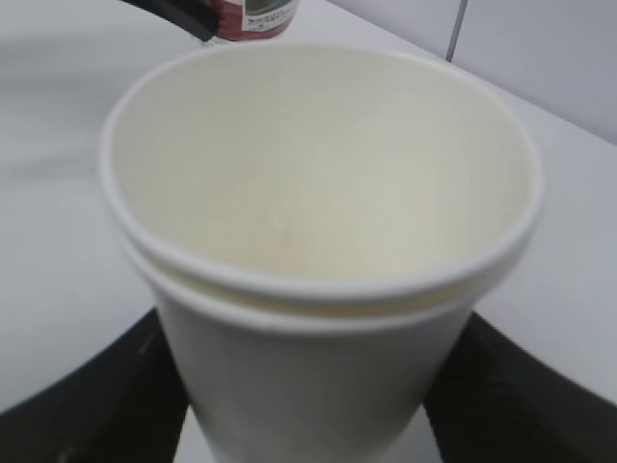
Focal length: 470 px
What depth would a depth sensor at the camera report for the surface at x=232, y=365 (cm)?
7.0cm
How far off is the surface at x=181, y=177 from whoever took this picture (cm)?
9.8cm
The surface at x=205, y=141 — depth (cm)?
10.1cm
Note to self: check how much farther the surface at x=235, y=166 is from the camera than the surface at x=317, y=429. Use cm.
2.6cm
